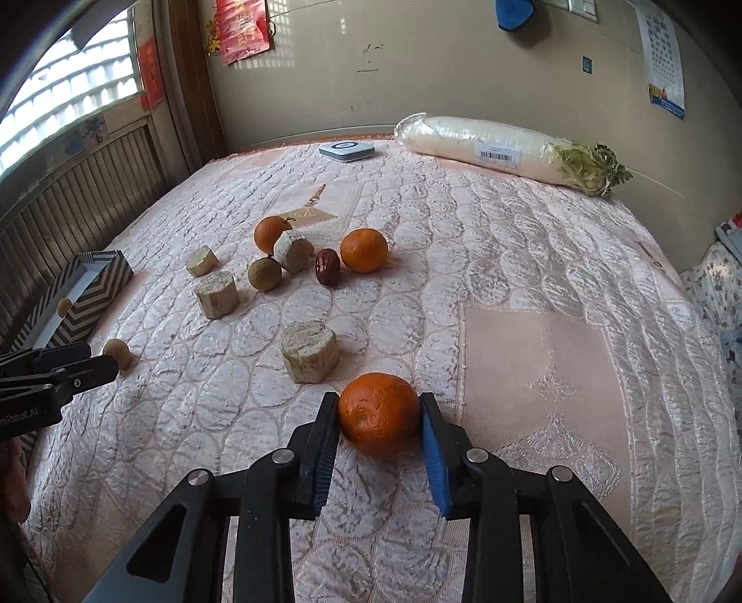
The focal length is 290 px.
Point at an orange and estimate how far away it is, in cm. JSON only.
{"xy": [379, 413], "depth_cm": 10.0}
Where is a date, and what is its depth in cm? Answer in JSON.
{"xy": [327, 267], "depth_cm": 18.1}
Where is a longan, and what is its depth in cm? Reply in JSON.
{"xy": [265, 274], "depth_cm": 18.1}
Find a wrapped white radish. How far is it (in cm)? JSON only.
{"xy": [487, 146], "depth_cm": 28.8}
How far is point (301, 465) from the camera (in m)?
0.076
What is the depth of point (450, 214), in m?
0.246
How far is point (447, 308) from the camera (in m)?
0.167
